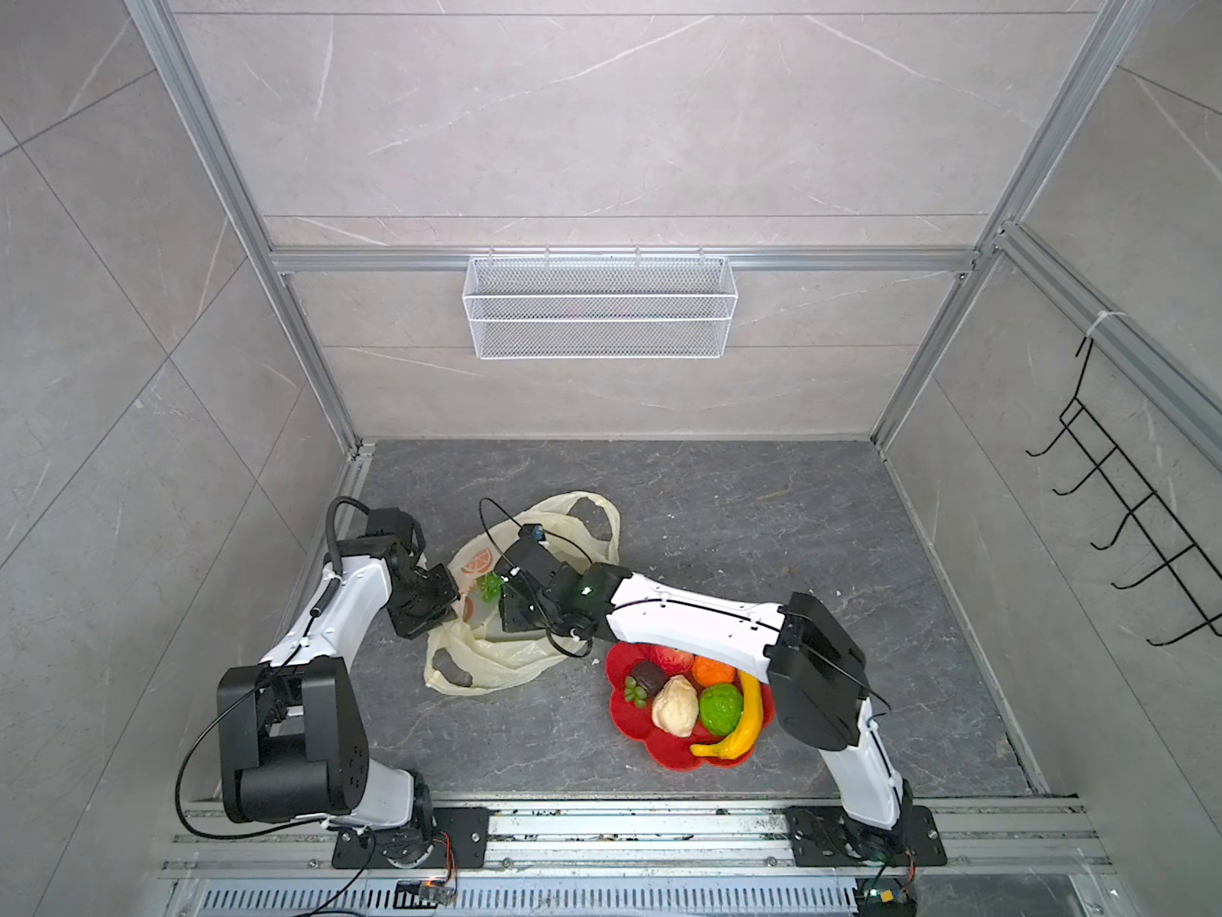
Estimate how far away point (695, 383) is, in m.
1.15
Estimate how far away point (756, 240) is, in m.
0.92
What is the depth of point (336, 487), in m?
1.22
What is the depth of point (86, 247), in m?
0.62
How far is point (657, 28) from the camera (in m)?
0.70
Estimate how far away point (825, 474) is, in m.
1.17
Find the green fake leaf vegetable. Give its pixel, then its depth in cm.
(721, 704), 80.5 cm
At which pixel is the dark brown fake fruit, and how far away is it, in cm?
(651, 675), 84.0 cm
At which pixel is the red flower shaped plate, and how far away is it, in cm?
(638, 724), 83.5 cm
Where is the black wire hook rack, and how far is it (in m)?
(1216, 609), 0.602 m
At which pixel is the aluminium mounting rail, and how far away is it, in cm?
(644, 860), 74.2 cm
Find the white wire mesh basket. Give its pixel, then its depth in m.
(510, 315), 0.952 m
